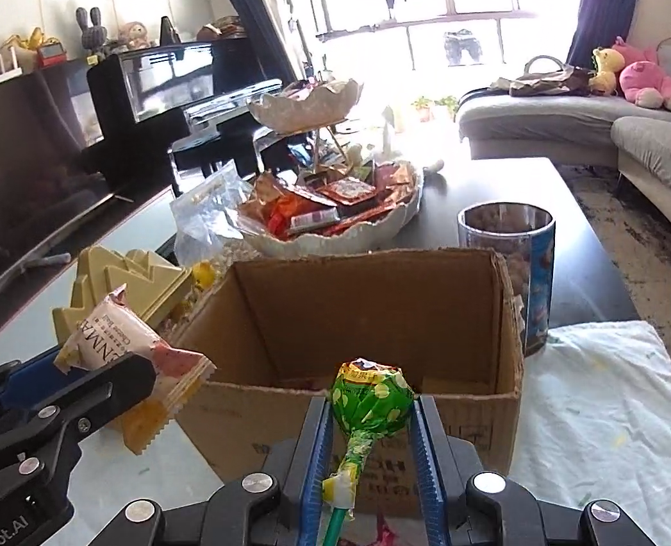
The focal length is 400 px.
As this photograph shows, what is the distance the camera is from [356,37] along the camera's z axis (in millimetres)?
3594

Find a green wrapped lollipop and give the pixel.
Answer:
(371,398)

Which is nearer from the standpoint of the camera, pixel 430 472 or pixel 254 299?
pixel 430 472

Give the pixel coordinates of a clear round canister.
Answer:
(519,257)

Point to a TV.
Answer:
[0, 199]

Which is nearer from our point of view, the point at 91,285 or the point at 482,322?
the point at 482,322

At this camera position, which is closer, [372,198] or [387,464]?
[387,464]

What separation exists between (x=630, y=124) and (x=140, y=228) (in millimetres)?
2059

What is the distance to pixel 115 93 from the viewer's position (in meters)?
1.504

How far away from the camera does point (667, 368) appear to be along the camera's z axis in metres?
0.290

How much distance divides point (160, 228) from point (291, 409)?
5.347 ft

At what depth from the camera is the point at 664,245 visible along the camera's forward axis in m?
1.099

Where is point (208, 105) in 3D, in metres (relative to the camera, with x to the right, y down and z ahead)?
(-0.606, -0.790, 1.680)

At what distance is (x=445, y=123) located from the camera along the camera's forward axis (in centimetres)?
343.1

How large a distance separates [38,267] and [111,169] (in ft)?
2.306

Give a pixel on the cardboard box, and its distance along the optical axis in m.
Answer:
(365, 308), 0.332 m

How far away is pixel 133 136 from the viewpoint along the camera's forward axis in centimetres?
160.1

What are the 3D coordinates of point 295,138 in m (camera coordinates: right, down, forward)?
(-0.269, -0.862, 2.440)

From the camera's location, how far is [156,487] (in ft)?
1.050

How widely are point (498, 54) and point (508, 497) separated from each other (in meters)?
4.219

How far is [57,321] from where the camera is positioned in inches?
13.91
